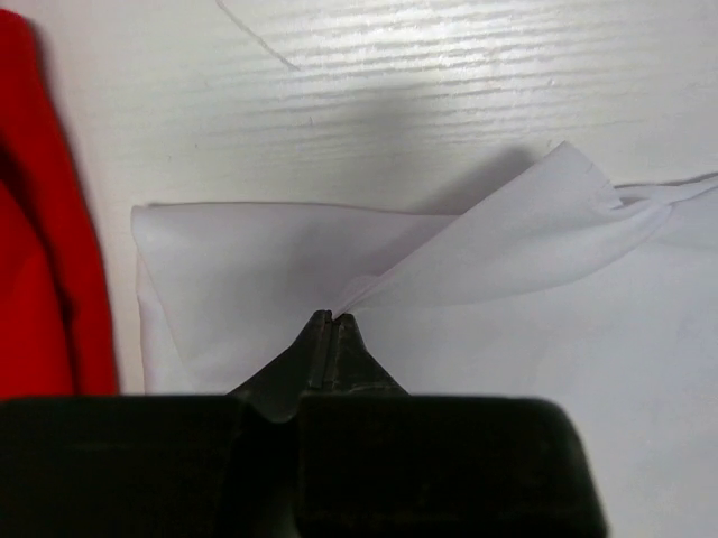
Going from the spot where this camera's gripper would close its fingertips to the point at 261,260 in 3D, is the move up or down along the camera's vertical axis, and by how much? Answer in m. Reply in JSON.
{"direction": "up", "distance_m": 0.022}

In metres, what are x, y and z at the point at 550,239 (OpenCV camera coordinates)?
(0.069, -0.012, 0.151)

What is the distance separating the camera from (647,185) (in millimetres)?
148

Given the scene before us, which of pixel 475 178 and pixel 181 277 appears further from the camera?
pixel 181 277

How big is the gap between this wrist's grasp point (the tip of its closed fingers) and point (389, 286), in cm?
2.8

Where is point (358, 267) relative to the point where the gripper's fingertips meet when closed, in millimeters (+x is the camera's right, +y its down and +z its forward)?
(8, -19, 17)

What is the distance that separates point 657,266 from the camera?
158 mm

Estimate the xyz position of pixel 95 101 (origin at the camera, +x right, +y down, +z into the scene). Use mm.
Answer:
(-89, -60, 153)

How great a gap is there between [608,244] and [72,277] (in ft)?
0.637

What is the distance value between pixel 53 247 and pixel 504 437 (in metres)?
0.173

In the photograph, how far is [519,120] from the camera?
0.144 m

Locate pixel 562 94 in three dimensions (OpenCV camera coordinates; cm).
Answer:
(6.8, -5.8, 14.1)

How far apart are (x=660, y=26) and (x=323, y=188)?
4.56 inches

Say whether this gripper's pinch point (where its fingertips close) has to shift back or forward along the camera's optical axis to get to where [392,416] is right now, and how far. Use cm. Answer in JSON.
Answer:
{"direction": "back", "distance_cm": 11.6}

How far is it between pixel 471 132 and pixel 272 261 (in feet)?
0.279

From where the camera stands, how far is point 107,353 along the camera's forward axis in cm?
18.1

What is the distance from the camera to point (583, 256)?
15.3 centimetres

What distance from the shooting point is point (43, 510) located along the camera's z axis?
3.0 centimetres

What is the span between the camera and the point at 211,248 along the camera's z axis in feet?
0.551

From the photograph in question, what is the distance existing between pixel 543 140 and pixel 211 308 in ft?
0.451

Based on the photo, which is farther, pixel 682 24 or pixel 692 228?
pixel 692 228

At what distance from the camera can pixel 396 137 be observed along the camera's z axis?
0.490 feet

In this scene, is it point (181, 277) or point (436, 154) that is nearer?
point (436, 154)

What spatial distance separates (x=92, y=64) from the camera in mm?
148
